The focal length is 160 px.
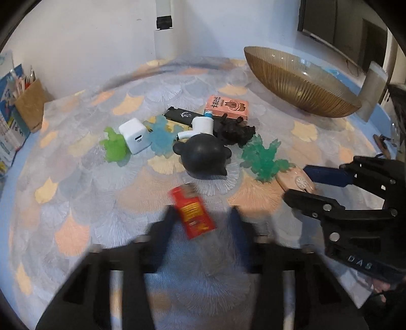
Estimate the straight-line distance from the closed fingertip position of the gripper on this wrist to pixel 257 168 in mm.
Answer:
67

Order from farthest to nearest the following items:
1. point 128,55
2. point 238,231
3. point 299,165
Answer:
point 128,55
point 299,165
point 238,231

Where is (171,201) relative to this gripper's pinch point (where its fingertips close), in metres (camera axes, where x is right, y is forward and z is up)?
(-0.026, 0.003, 0.007)

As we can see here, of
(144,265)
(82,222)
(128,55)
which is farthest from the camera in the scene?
(128,55)

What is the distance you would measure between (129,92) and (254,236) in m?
0.28

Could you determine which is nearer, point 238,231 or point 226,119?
point 238,231

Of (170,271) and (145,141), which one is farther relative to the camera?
(145,141)

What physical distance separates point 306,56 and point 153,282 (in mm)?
741

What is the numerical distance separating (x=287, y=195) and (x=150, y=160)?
0.14 m

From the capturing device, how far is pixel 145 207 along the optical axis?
5.09 inches

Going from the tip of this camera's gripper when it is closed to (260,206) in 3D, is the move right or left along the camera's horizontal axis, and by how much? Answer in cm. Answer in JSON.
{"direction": "right", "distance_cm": 5.4}

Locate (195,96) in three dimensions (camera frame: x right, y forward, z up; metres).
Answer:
(-0.009, 0.234, 0.120)

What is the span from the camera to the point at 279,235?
11.4 centimetres

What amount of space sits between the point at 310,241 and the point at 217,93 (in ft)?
0.83

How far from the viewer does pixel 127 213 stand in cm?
12.5

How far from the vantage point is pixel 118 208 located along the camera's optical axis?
0.13 m

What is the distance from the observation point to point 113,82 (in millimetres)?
247

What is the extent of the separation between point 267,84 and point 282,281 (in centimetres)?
26.9

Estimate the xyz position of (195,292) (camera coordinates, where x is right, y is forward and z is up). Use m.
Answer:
(-0.004, 0.089, -0.091)

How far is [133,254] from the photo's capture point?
0.07 metres

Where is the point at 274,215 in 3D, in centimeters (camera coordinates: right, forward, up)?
(6.6, 12.5, -4.2)

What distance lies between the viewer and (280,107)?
229mm

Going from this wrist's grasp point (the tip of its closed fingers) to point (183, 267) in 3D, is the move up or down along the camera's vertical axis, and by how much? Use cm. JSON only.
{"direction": "down", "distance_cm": 3.9}

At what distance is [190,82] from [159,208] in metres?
0.21

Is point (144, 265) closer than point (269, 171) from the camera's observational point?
Yes

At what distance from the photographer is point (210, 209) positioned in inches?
5.12

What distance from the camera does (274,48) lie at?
348 mm
